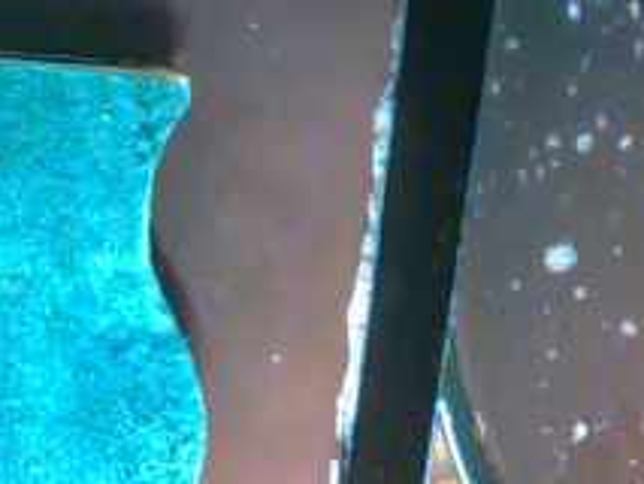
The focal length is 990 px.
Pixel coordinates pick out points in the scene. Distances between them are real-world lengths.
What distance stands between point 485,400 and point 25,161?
15.3 centimetres

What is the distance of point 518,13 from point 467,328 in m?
0.090

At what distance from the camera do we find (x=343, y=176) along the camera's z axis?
0.888 ft

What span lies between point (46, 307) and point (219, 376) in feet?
0.203

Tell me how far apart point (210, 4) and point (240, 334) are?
0.289 ft

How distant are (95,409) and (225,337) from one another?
0.048m

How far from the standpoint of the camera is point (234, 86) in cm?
25.6

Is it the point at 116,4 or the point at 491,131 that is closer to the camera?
the point at 116,4

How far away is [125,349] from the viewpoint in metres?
0.229

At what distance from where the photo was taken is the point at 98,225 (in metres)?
0.223

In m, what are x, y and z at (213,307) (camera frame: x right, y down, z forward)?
(-0.029, 0.017, 0.264)

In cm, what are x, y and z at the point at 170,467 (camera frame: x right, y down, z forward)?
(-3.7, 5.5, 23.8)

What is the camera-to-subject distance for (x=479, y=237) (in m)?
0.283

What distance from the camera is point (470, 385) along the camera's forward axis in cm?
29.0

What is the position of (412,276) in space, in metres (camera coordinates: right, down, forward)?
(0.025, 0.010, 0.273)

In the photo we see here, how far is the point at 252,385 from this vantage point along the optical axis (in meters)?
0.271

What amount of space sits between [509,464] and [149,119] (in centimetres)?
15.6

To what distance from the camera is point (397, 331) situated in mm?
276

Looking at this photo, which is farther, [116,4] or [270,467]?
[270,467]

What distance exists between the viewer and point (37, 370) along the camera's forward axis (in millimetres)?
223
